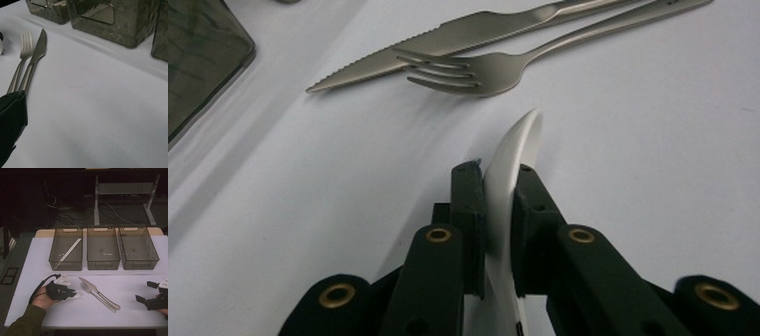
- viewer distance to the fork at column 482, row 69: 14.5cm
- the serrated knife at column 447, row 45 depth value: 14.9cm
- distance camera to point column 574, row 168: 13.1cm
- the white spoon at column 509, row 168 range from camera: 9.5cm
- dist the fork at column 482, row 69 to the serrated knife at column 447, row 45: 2.2cm
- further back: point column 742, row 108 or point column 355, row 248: Point column 742, row 108
